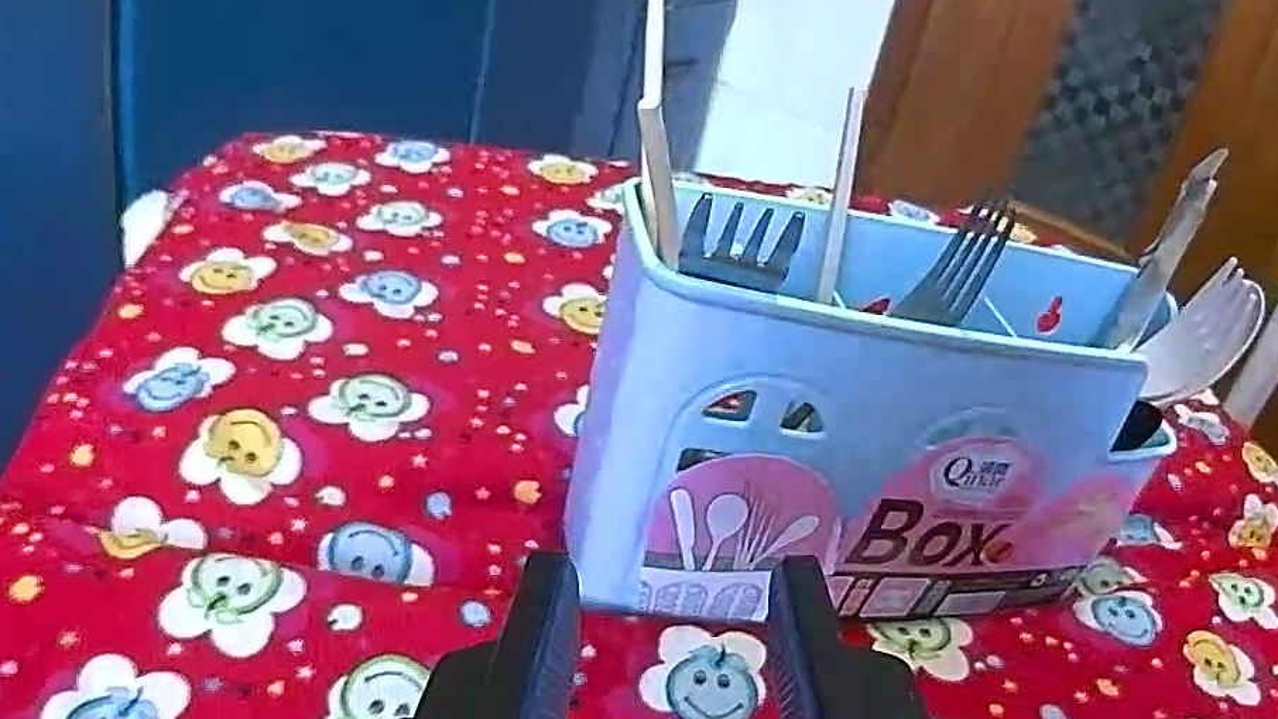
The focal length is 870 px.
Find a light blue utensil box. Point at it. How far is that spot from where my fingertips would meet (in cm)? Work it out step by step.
Where the fingertips would meet: pixel (680, 581), depth ≈ 13.1 cm
Light blue utensil box: pixel (948, 472), depth ≈ 22.9 cm
Ahead = object depth - fingertip depth = 22.9 - 13.1 = 9.8 cm
Right of the fingertips ≈ 7.3 cm
Down from the fingertips ≈ -0.2 cm
Straight-line distance = sqrt(ahead^2 + right^2 + down^2) = sqrt(9.8^2 + 7.3^2 + (-0.2)^2) = 12.2 cm
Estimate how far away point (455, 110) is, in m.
0.921
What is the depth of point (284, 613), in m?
0.212
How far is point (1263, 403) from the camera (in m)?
1.338
